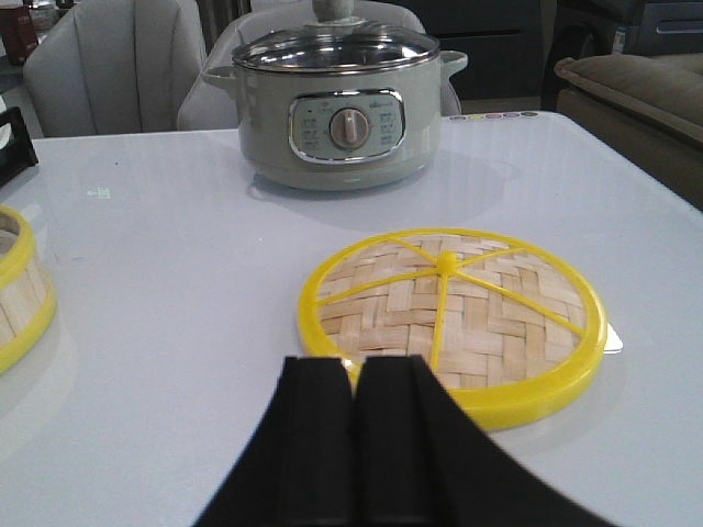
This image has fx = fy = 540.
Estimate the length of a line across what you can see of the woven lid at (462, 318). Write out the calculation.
Physical size ≈ 21.5 cm
Opposite edges: (320, 266), (595, 368)
Size in the image = √((595 − 320)² + (368 − 266)²) = 293 px
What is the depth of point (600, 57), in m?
1.535
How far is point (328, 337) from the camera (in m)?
0.364
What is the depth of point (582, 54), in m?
1.876
